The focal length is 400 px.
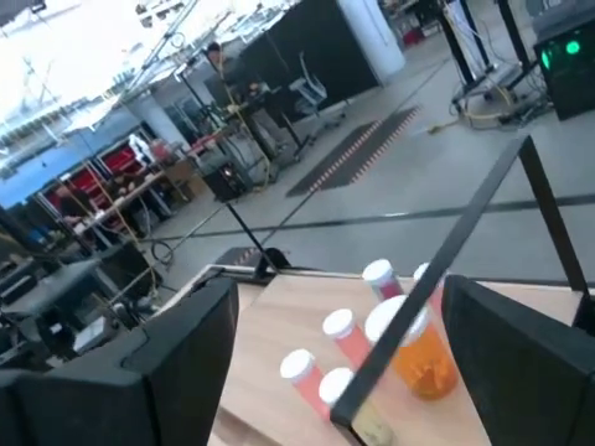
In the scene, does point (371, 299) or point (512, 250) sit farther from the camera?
point (512, 250)

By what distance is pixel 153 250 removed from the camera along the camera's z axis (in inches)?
101.94

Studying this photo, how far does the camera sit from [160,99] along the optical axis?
3.24 m

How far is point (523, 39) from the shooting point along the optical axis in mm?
2363

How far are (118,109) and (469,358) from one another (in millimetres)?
3440

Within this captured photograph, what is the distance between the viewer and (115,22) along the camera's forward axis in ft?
9.84

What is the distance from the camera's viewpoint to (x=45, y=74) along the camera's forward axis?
2816 millimetres

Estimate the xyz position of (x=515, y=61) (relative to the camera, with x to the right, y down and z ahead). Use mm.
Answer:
(1312, -975, 2410)

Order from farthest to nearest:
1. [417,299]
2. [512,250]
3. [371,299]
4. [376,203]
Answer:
1. [376,203]
2. [512,250]
3. [371,299]
4. [417,299]

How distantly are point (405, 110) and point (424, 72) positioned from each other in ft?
2.54

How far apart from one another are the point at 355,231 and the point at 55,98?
241.0 centimetres

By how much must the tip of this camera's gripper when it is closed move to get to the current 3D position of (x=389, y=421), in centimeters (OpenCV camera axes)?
(5.7, 12.5, 18.0)

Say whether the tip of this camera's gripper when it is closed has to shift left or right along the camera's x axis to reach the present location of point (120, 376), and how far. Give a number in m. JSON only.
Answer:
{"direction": "left", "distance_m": 0.036}

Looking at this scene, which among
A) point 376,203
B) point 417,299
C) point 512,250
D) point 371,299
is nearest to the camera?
point 417,299

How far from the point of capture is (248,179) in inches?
116.52

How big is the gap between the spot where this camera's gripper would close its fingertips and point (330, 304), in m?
0.35

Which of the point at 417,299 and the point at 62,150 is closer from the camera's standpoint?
the point at 417,299

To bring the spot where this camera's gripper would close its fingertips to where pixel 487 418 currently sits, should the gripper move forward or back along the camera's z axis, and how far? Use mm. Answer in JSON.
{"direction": "back", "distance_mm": 25}

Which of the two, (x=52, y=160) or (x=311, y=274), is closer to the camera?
(x=311, y=274)

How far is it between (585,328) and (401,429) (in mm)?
151

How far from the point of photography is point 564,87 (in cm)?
184.4

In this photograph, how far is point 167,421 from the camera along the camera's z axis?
0.07 metres

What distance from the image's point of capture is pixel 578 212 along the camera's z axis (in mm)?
1382

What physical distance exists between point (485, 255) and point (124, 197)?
2.32 meters

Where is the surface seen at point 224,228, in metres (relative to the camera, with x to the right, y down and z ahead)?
(-0.474, 0.037, 2.636)

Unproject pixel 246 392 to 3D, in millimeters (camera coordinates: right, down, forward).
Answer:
(-51, 166, 393)

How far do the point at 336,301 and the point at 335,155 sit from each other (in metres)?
2.58
